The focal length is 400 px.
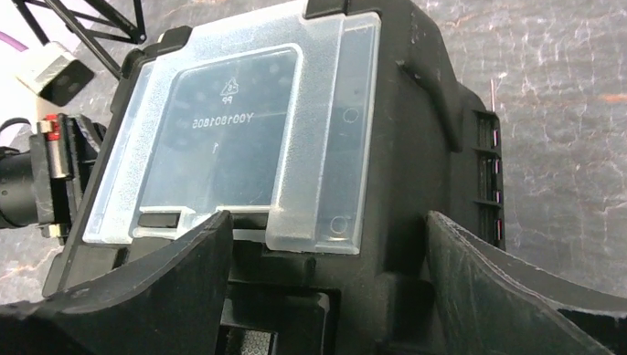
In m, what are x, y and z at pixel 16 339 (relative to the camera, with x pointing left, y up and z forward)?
(0.036, -0.020, 0.050)

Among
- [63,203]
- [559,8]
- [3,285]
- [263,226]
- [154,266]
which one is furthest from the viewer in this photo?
[3,285]

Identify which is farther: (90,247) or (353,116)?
(90,247)

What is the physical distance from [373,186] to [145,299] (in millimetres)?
73

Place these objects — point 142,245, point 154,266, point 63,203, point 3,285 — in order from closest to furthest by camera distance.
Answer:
point 154,266 → point 142,245 → point 63,203 → point 3,285

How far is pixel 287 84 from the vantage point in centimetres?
15.6

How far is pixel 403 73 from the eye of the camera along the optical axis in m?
0.144

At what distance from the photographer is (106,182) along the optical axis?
0.186 meters

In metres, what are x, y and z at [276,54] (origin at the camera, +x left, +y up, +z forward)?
(0.015, 0.052, 0.166)

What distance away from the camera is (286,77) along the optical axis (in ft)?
0.518

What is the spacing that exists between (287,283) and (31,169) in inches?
10.24

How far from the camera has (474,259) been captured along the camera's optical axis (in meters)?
0.095

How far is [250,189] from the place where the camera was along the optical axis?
14.6 centimetres

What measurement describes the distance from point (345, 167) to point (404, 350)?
59mm

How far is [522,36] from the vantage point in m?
0.340

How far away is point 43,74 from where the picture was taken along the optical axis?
31.2 cm

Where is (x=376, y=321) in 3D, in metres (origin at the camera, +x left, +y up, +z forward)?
(-0.018, -0.041, 0.112)

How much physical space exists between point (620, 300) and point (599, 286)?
0.235 meters

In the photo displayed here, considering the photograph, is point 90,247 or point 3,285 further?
point 3,285

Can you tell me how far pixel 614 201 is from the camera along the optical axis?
0.264 m

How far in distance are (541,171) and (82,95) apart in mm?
636

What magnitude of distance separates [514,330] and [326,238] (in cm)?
6.3

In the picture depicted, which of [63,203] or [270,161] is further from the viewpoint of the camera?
[63,203]
